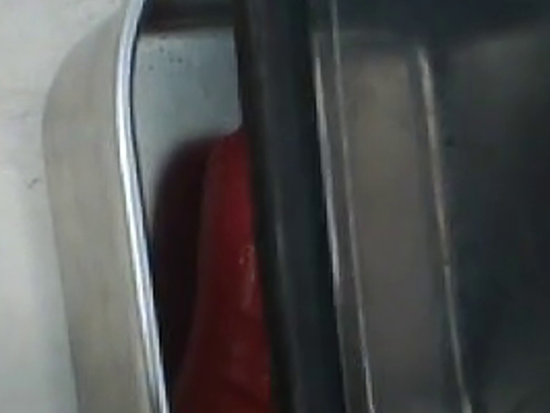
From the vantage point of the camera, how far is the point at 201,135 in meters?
0.226

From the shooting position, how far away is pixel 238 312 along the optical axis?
0.204 meters

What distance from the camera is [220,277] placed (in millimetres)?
206

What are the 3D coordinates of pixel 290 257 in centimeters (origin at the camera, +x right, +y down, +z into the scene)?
(0.2, 0.7, 14.6)

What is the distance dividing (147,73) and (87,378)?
2.66 inches

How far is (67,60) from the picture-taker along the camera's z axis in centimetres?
20.4

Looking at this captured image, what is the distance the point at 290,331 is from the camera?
147 millimetres

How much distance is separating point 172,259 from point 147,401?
7.5 centimetres

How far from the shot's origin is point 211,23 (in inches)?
8.78

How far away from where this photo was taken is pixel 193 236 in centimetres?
22.3

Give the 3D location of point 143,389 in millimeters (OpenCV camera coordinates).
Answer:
(-19, 27, 148)

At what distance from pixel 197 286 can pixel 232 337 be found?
1.4 cm

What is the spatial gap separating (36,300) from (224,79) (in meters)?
0.066

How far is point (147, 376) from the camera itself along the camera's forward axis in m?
0.147

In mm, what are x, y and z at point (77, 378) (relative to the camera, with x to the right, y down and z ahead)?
(-40, 35, 204)

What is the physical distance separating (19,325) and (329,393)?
8.0 cm

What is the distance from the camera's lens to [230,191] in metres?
0.208
